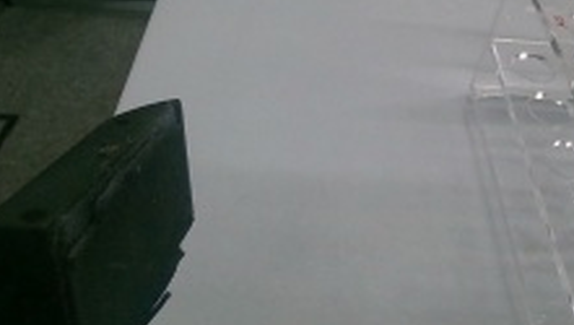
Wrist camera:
<question>farther from camera: point (294, 149) or point (188, 40)?</question>
<answer>point (188, 40)</answer>
<question>How far is point (453, 170) from where the picture was taken?</question>
<answer>roughly 21.6 cm</answer>
<question>Measure the straight-line distance from point (422, 35) to point (294, 149).</question>
<answer>roughly 9.9 cm</answer>
<question>Say the depth of point (422, 35).</question>
<answer>roughly 27.1 cm</answer>
<question>How far do you reckon point (50, 110) is from point (453, 170)?</question>
<answer>roughly 110.4 cm</answer>
<question>Is the distance from the camera to point (50, 110) smaller than the distance from the camera to point (253, 209)? Reply YES or NO.</question>
<answer>NO</answer>
<question>Distance of point (61, 53) from the lens?</question>
<answer>roughly 129.5 cm</answer>
